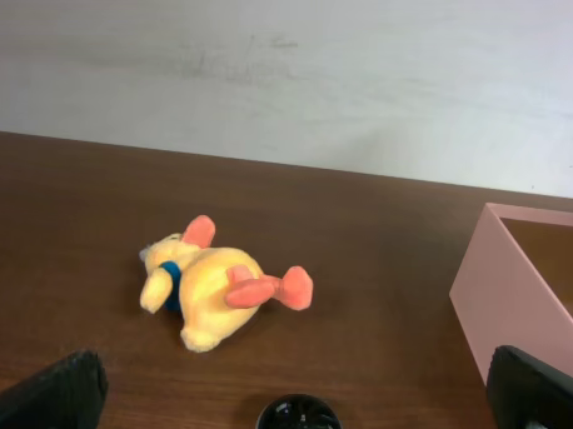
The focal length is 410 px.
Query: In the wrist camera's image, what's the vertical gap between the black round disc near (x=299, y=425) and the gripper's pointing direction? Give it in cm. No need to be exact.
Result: Down 14 cm.
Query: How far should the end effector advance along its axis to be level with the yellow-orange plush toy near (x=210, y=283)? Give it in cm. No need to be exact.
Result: 18 cm.
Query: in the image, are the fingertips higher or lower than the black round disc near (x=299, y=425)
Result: Higher.
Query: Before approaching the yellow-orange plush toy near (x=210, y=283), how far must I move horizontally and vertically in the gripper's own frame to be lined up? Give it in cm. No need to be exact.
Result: Left 6 cm, down 9 cm.
